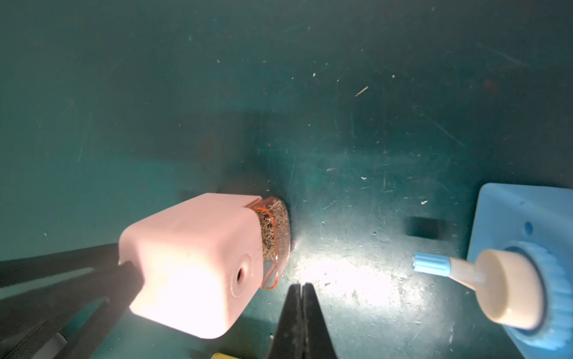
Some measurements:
<question>distance from point <358, 210> to point <80, 150>? (Unit: centimeters) Digits only.</question>
<answer>29.6</answer>
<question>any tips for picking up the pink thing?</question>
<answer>Grip it gently by its sides and keep it level so the bits in its clear end don't spill.</answer>
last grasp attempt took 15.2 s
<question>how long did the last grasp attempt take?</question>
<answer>The last grasp attempt took 15.2 s.</answer>
<question>the depth at point <293, 103>? (Unit: centimeters) Digits only.</question>
<answer>16.2</answer>
<question>Which has the larger depth value, point <211, 149> or the spot at <272, 239>?</question>
<answer>point <211, 149></answer>
<question>Report the point-to-point distance between the spot at <272, 239> and point <280, 283>. (Unit: centimeters) Digits only.</question>
<answer>6.0</answer>
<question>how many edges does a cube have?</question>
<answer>A cube has 12 edges.</answer>
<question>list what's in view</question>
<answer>A pink box with a hole and a clear container of shavings, a blue object with a cream knob, a bit of something yellow, black gripper fingers and a dark green surface.</answer>
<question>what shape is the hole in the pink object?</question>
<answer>Round</answer>
